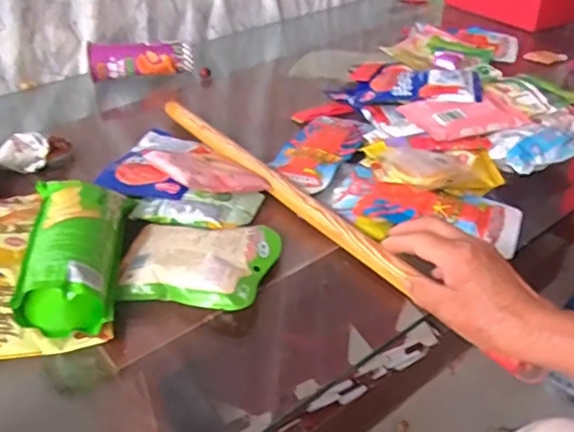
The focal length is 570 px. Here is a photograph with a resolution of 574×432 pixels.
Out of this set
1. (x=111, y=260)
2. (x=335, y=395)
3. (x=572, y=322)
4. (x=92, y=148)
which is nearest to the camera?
(x=572, y=322)

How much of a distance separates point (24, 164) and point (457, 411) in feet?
2.589

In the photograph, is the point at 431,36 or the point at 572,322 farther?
the point at 431,36

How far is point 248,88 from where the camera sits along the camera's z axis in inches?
48.95

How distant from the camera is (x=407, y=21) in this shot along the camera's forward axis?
143.0 cm

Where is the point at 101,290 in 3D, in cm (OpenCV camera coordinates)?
(-15.9, 6.4, 49.4)

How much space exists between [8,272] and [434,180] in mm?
464

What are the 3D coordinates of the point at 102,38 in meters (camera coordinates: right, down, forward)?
(-0.326, -0.314, 1.016)

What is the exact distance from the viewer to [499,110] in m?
0.763

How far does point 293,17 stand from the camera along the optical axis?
4.120ft

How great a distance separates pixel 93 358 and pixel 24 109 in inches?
24.37

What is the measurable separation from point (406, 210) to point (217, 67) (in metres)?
0.681

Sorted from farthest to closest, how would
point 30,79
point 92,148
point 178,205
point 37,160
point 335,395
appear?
point 92,148
point 30,79
point 335,395
point 37,160
point 178,205

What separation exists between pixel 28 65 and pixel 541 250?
0.995 metres

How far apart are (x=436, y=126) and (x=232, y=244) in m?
0.329

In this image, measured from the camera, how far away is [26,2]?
3.002 ft

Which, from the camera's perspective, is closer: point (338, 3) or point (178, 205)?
point (178, 205)

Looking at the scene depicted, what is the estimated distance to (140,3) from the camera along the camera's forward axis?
1027 mm

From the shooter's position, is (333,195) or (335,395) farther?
(335,395)

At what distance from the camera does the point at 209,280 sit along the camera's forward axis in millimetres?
531

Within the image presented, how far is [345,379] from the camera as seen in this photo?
0.886 meters

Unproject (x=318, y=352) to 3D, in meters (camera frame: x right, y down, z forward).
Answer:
(0.092, 0.400, 1.689)

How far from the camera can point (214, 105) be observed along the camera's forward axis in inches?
47.12
